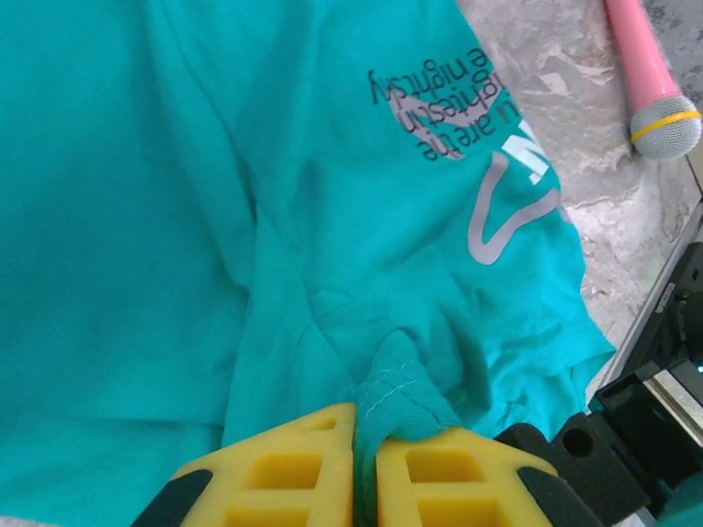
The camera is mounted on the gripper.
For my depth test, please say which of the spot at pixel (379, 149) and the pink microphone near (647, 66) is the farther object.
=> the pink microphone near (647, 66)
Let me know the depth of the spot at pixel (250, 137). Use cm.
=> 19.4 centimeters
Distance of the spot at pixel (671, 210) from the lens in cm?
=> 42.6 centimeters
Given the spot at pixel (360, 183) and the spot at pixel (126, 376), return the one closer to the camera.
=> the spot at pixel (126, 376)
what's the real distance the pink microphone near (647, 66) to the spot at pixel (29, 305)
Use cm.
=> 48.1 centimeters
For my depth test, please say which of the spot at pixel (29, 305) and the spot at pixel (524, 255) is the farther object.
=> the spot at pixel (524, 255)
